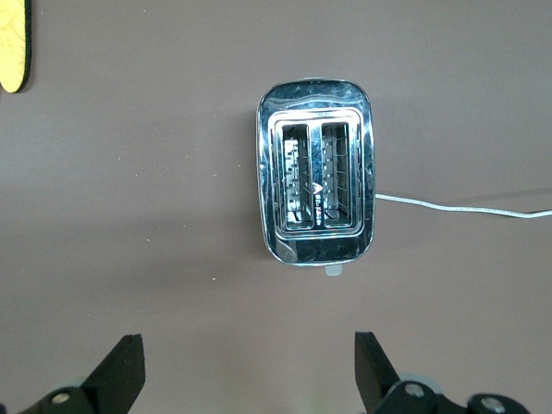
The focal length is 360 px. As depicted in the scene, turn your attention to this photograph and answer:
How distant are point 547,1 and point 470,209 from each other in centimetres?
37.4

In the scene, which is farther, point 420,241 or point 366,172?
point 420,241

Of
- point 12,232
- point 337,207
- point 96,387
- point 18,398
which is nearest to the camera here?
point 96,387

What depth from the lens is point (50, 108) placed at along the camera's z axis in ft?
2.065

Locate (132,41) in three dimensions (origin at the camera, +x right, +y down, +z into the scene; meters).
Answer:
(-0.249, -0.288, 0.617)

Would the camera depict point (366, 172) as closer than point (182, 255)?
Yes

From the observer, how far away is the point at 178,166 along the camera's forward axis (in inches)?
25.47

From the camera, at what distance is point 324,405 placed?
2.337 feet

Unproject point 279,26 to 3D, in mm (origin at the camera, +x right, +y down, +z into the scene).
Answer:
(6, -312, 617)

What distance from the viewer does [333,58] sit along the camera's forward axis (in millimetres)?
625

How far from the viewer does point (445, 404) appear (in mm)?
105

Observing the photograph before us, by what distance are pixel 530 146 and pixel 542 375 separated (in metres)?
0.455

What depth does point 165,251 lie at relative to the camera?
0.667 m

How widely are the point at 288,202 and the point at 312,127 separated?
124 mm

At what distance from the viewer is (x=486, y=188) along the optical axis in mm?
658

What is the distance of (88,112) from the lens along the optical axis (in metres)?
0.631

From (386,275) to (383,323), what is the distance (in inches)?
3.81

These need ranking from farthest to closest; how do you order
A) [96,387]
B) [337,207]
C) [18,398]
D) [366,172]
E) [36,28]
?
[18,398]
[36,28]
[337,207]
[366,172]
[96,387]

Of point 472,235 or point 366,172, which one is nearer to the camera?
point 366,172

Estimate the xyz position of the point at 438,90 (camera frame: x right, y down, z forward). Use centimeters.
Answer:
(28.8, -20.7, 63.3)

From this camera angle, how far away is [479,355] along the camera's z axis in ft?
2.300

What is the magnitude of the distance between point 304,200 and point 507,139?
1.328ft

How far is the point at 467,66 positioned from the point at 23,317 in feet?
3.107
